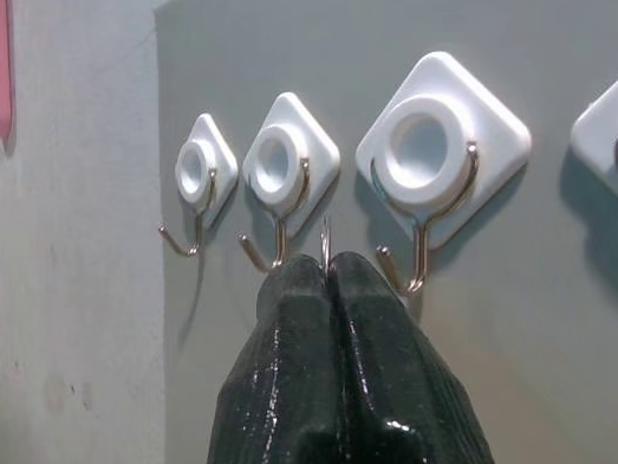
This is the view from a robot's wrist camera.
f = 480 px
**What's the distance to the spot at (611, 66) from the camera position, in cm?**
roughly 9.7 centimeters

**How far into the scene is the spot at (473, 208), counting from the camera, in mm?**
roughly 116 millimeters

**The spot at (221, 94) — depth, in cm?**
roughly 19.7 centimeters

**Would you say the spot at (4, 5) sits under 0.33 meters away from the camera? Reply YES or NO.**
NO

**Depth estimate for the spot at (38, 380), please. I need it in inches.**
roughly 18.4 inches

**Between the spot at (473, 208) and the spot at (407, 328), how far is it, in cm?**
roughly 5.5 centimeters

